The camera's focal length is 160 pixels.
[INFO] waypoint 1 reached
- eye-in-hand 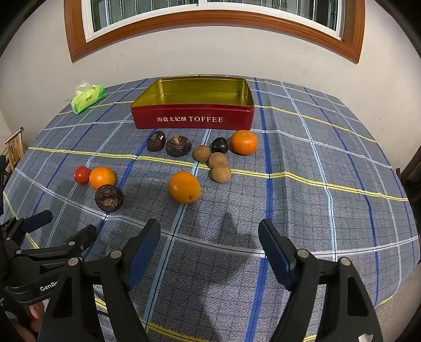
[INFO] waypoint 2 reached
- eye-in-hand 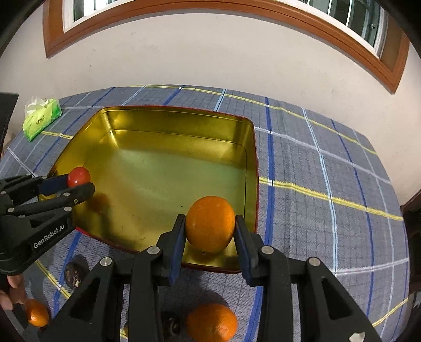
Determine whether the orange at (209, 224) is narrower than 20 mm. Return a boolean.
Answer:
False
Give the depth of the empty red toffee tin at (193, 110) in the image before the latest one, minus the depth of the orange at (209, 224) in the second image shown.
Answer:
161 mm
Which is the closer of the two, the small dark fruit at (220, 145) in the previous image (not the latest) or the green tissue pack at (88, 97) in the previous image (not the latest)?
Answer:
The small dark fruit
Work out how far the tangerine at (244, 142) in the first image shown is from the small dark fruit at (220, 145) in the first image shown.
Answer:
About 36 mm
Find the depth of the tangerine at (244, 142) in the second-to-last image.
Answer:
About 227 mm
